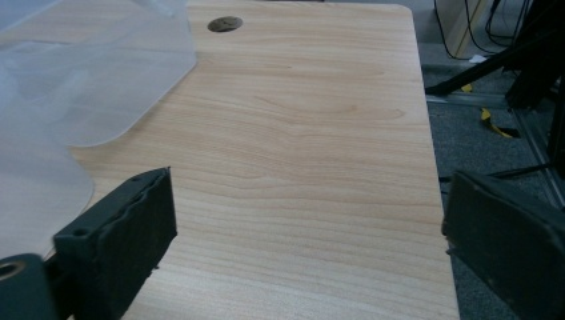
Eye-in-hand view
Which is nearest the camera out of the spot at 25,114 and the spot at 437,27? Going with the spot at 25,114.
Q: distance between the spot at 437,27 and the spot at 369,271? 2.138m
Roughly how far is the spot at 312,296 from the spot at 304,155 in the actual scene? It's about 0.109m.
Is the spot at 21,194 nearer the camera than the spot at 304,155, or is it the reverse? The spot at 21,194 is nearer the lens.
